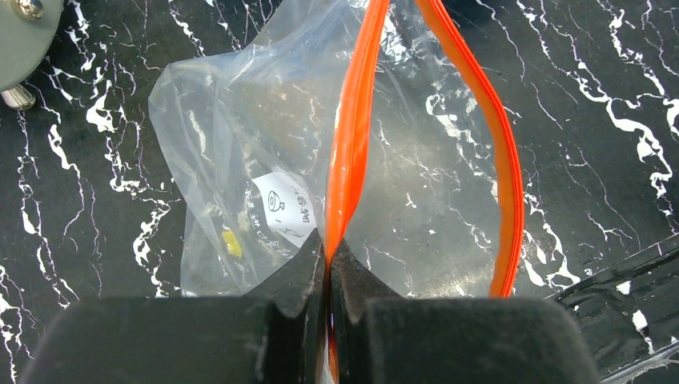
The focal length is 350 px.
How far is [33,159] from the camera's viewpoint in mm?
359

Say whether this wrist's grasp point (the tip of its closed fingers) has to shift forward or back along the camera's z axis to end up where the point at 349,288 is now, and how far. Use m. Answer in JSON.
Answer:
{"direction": "back", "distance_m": 0.063}

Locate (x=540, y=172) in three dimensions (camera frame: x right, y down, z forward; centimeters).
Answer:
(19.4, -2.1, 32.1)

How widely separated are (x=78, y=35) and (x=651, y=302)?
62.6 centimetres

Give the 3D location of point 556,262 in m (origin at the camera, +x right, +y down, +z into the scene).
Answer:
(0.202, 0.060, 0.310)

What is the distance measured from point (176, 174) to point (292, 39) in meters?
0.177

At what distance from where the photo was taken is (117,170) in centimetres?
35.1

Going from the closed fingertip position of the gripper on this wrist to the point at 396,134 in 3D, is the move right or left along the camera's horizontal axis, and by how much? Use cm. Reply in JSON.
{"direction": "right", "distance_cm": 6.3}

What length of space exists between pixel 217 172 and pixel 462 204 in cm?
23.9

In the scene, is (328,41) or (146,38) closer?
(328,41)

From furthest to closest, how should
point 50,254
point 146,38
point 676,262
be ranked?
point 146,38, point 50,254, point 676,262

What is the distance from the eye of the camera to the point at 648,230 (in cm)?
30.8

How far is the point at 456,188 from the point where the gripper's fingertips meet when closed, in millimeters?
213

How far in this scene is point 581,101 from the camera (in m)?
0.327

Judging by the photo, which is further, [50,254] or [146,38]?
[146,38]

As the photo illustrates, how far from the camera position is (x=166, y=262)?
335 millimetres

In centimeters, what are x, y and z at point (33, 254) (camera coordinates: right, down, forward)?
(-30.3, 5.9, 34.5)

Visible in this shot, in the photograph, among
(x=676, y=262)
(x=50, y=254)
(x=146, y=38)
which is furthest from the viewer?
(x=146, y=38)

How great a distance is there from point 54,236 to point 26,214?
4.1cm

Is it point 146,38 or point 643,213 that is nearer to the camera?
point 643,213

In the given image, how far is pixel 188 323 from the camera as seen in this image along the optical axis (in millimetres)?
33

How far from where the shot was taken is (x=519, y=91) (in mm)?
333

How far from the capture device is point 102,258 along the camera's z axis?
340mm

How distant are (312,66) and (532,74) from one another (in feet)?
0.705

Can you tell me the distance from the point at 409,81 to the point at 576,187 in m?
0.185

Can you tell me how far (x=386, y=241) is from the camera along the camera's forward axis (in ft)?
1.059

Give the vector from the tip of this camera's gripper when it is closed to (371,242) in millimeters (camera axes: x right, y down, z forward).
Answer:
(38, 25, 174)
